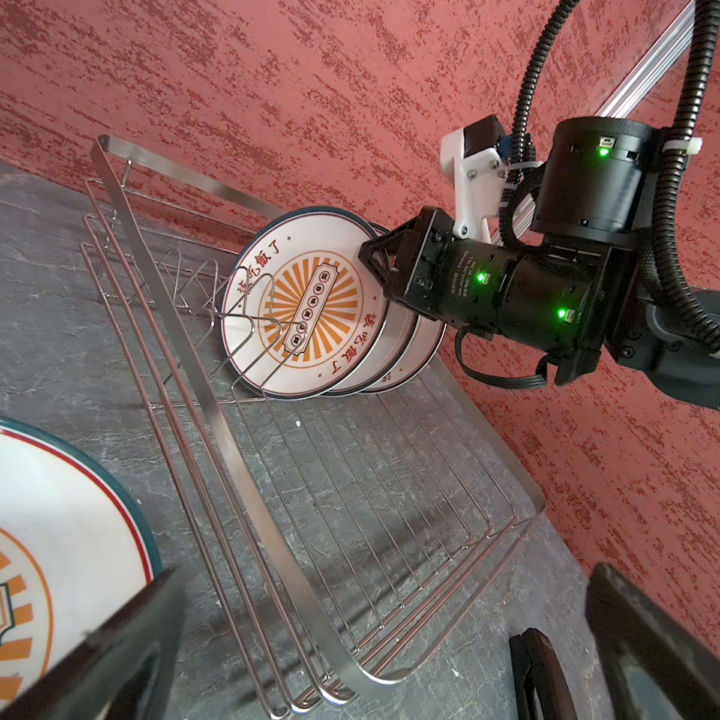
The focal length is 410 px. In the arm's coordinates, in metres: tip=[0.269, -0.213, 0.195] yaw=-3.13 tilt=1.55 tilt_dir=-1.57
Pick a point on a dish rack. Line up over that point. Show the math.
Dish rack: pixel (360, 513)
Where the gripper would land: below the picture
Gap right in the picture ~ 0.119 m
Gap up in the picture ~ 0.219 m
Picture right, in the arm's axes = (cos(yaw), sin(yaw)) = (cos(-3.13), sin(-3.13)) = (-1.000, -0.012)
Picture up, in the arm's axes = (-sin(yaw), cos(yaw)) = (0.012, -1.000)
Move = gap right * picture right + gap up * picture up = 0.119 * (-1.000, -0.012) + 0.219 * (0.012, -1.000) = (-0.116, -0.220) m
Target = tip + move = (0.269, -0.213) + (-0.116, -0.220) = (0.153, -0.433) m
Length of the move = sqrt((-0.116)**2 + (-0.220)**2) = 0.249 m
Lined up before moving (within 0.02 m)? 0.249 >= 0.02, so no
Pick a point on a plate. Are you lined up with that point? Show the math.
Plate: pixel (304, 301)
Where the gripper would land: below the picture
Gap right in the picture ~ -0.027 m
Gap up in the picture ~ 0.312 m
Picture right, in the arm's axes = (cos(yaw), sin(yaw)) = (cos(-3.13), sin(-3.13)) = (-1.000, -0.012)
Picture up, in the arm's axes = (-sin(yaw), cos(yaw)) = (0.012, -1.000)
Move = gap right * picture right + gap up * picture up = -0.027 * (-1.000, -0.012) + 0.312 * (0.012, -1.000) = (0.031, -0.312) m
Target = tip + move = (0.269, -0.213) + (0.031, -0.312) = (0.300, -0.525) m
Length of the move = sqrt(0.031**2 + (-0.312)**2) = 0.314 m
Lined up (within 0.02 m)? 0.314 >= 0.02, so no
